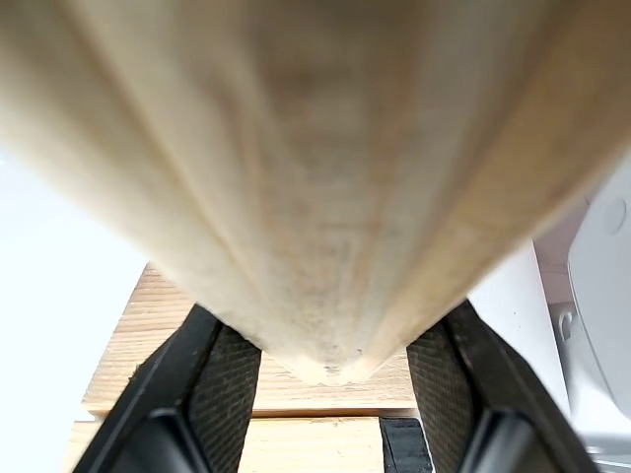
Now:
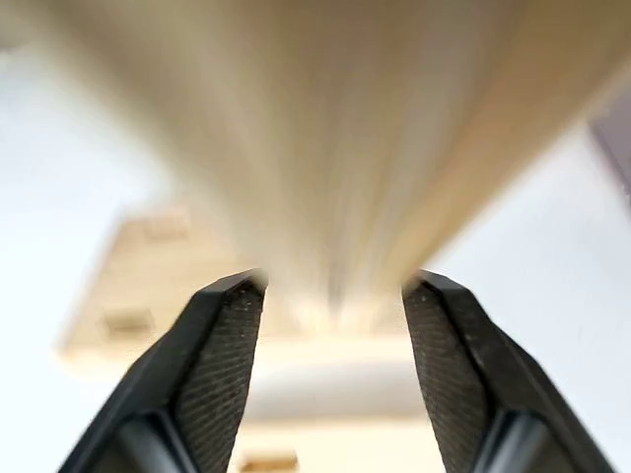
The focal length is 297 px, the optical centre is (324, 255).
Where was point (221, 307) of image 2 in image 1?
on the gripper
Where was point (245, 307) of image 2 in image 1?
on the gripper
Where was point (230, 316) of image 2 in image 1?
on the gripper
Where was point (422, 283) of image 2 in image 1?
on the gripper
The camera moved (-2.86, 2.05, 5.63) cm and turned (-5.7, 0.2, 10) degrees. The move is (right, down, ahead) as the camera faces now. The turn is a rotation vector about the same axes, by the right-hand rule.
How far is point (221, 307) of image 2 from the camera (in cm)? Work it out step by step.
Match in image 1: it moves with the camera, so can't triangulate
Estimated depth ≈ 6.8 cm
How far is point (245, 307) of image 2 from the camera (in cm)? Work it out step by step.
Match in image 1: it moves with the camera, so can't triangulate
Estimated depth ≈ 8.1 cm
